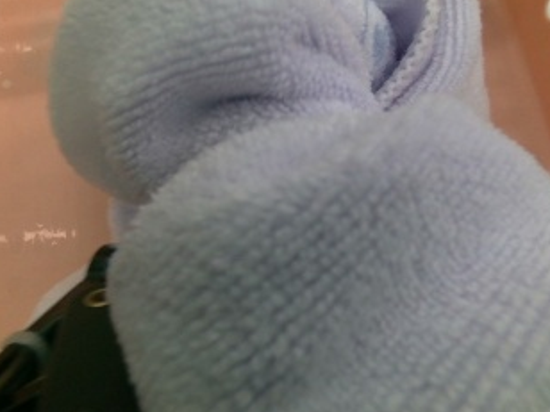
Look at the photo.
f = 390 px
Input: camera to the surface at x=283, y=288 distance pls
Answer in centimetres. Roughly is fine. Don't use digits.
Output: five centimetres
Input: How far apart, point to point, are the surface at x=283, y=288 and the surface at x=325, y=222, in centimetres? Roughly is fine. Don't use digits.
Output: one centimetre
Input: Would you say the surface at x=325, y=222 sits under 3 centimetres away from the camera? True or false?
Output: false
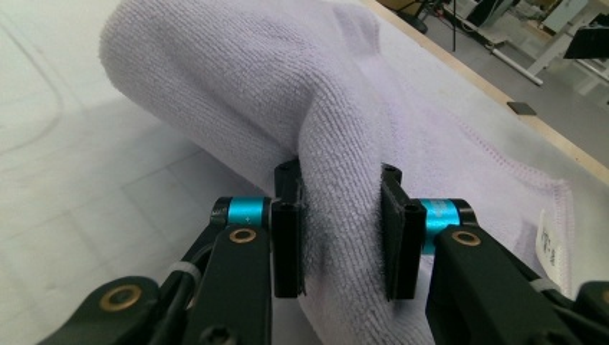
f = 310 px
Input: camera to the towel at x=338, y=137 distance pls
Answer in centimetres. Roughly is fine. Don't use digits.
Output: eight centimetres
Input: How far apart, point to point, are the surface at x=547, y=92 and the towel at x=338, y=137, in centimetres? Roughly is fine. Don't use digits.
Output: three hundred twenty-seven centimetres
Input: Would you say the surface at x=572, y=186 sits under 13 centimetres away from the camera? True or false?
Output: false
